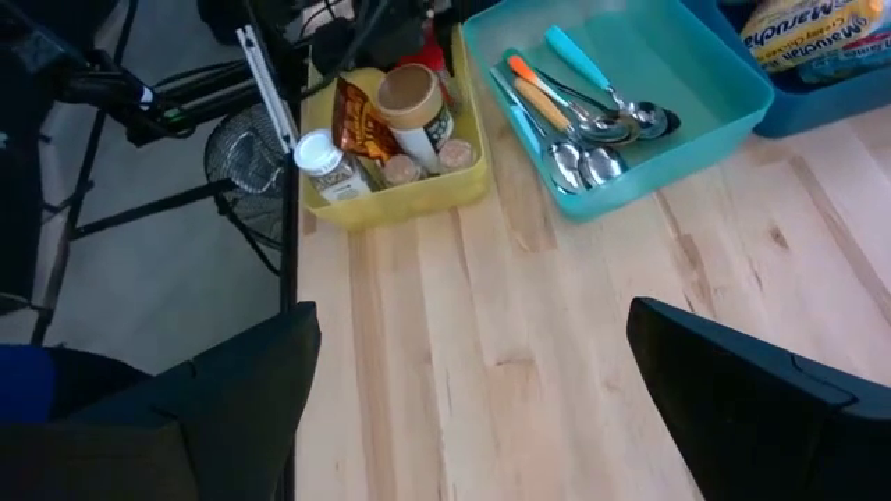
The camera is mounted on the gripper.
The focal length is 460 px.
which way to nudge the arm for the tan-lidded container located at x=409, y=102, left or right
Reply in plain English. The tan-lidded container located at x=409, y=102? left.
what move, relative to the hand itself, reaches the brown packet
In cm, please. Reply in plain English. 8.9 centimeters to the left, 0.8 centimeters up and 34.7 centimeters forward, gripper frame.
Moving forward 40 centimeters along where it's aimed, does the hand stay short of the tan-lidded container located at x=409, y=102? True or false? False
Estimate depth: the yellow bin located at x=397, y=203. In cm, please. Reply in plain English. That's 44.7 centimeters.
which way in the cam pic up or down so the jaws face the tan-lidded container located at x=409, y=102
Reply in plain English. Move up in the image.
So is the yellow bin left of the fingers, or right of them? Reply in plain English. Left, I think.
